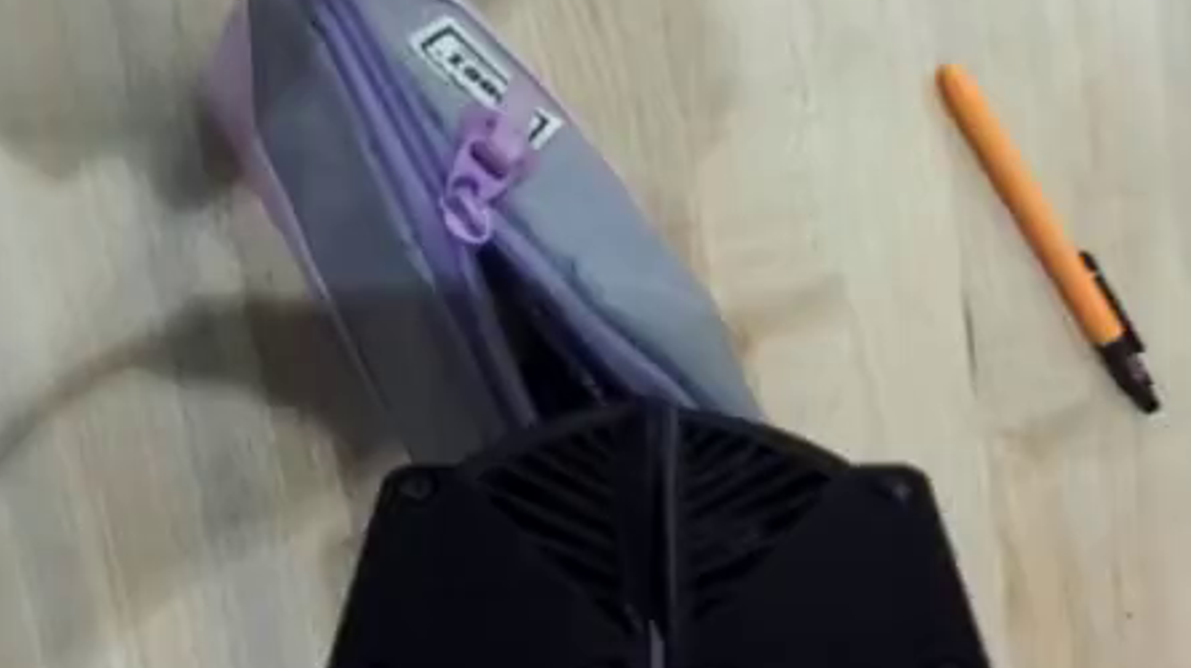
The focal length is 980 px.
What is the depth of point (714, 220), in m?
0.31
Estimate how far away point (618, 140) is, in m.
0.30
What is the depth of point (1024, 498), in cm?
35.0
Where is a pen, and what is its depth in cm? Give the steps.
Pixel: (1072, 268)
Opposite edges: (945, 65), (1158, 408)
Size in pixels = √((1158 - 945)² + (408 - 65)²) = 404 px
Real size ≈ 14.7 cm
Depth = focal length × real size / size in pixels = 980 × 14.7 / 404 = 35.7 cm
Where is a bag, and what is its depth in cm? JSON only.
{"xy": [519, 308], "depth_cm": 21.3}
